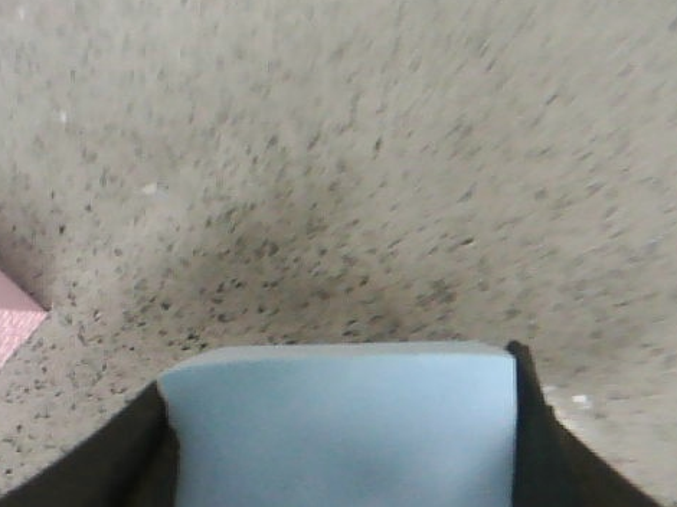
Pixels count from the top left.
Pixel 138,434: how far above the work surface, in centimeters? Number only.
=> 12.5
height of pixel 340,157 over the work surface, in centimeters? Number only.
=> 0.0
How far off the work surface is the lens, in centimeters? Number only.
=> 22.1
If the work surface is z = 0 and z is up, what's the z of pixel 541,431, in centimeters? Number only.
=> 11.8
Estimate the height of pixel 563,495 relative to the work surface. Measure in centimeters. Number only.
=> 12.9
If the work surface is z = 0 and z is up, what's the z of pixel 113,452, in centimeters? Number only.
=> 13.0
